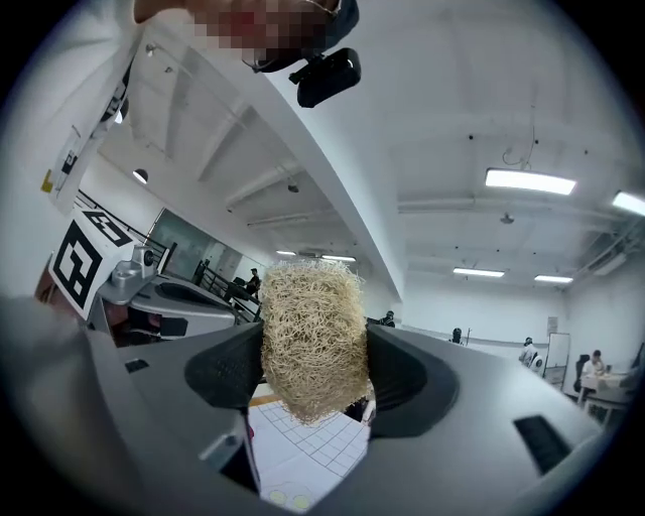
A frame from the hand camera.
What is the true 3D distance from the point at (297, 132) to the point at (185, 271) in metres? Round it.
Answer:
7.3 m
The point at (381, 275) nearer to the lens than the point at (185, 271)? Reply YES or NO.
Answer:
YES
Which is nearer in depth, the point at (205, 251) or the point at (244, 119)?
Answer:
the point at (244, 119)
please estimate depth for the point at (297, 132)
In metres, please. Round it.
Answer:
0.8 m
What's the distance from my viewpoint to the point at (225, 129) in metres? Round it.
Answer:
2.3 m
